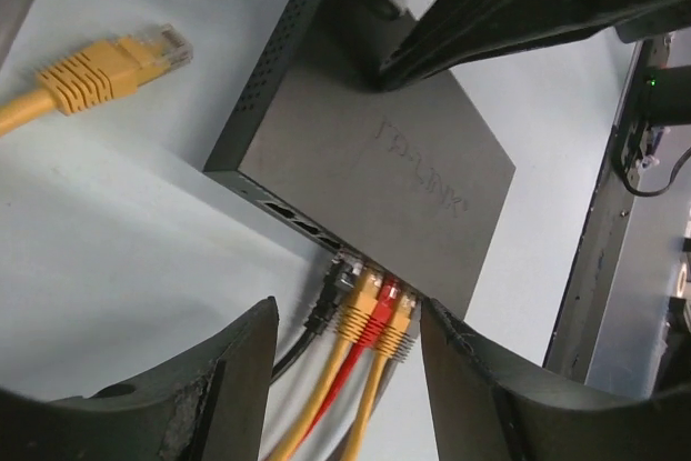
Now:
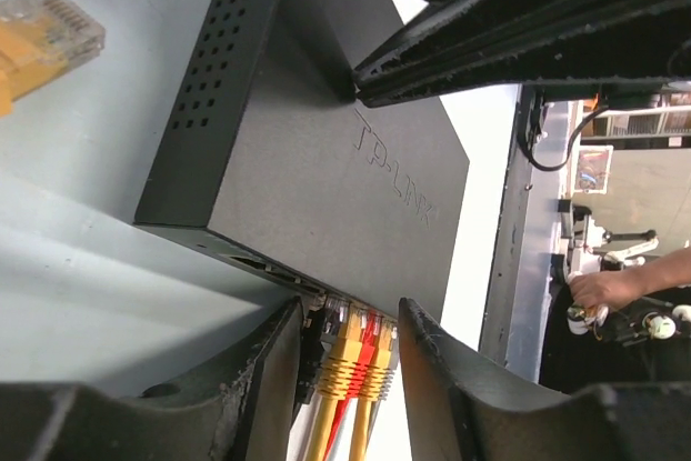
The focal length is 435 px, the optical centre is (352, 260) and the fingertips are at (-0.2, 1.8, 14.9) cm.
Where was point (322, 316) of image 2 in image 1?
[339, 266]
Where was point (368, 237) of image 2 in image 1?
[384, 210]
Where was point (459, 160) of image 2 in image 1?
[500, 164]
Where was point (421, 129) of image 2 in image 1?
[451, 130]
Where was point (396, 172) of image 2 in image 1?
[418, 162]
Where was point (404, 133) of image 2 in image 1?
[430, 131]
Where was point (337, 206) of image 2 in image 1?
[352, 177]
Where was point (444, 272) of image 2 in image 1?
[474, 264]
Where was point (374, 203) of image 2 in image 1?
[393, 184]
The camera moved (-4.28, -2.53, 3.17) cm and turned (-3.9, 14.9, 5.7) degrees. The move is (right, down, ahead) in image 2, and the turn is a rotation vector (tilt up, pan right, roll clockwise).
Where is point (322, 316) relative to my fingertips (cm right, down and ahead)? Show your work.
Match in image 1: (339, 266)
Lens distortion: small
Without the rotation = (339, 266) rotated by (3.9, -14.9, -5.7) degrees = (221, 243)
Shift in x = 221 - 322 = -101 px
Pixels from centre = 221 - 352 = -131 px
Depth = (focal length × move right - pixels from centre × move ahead) / shift = (435 × (-4.28) - (-131) × 3.17) / (-101) = (-1861.8 - (-415.27)) / (-101) = -1446.53 / (-101) = 14.3 cm
Right of the camera = (x - centre x) × depth / focal length = (322 - 352) × 14.3 / 435 = -1.0 cm
Down from the camera = (y - centre y) × depth / focal length = (316 - 260) × 14.3 / 435 = 1.8 cm
From the fingertips = (right, down, depth) - fingertips = (-1.0, 1.8, 14.3) - (-0.2, 1.8, 14.9) = (-0.8, 0.0, -0.6) cm
Between the fingers? yes
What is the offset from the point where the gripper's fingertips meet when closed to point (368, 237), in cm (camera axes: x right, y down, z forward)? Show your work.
Match in image 1: (384, 210)
Lens distortion: small
Without the rotation = (384, 210) rotated by (3.9, -14.9, -5.7) degrees = (263, 181)
Shift in x = 263 - 368 = -105 px
Pixels from centre = 263 - 352 = -89 px
Depth = (focal length × move right - pixels from centre × move ahead) / shift = (435 × (-4.28) - (-89) × 3.17) / (-105) = (-1861.8 - (-282.13)) / (-105) = -1579.67 / (-105) = 15.0 cm
Right of the camera = (x - centre x) × depth / focal length = (368 - 352) × 15.0 / 435 = 0.6 cm
Down from the camera = (y - centre y) × depth / focal length = (237 - 260) × 15.0 / 435 = -0.8 cm
From the fingertips = (right, down, depth) - fingertips = (0.6, -0.8, 15.0) - (-0.2, 1.8, 14.9) = (0.8, -2.6, 0.1) cm
Between the fingers? no
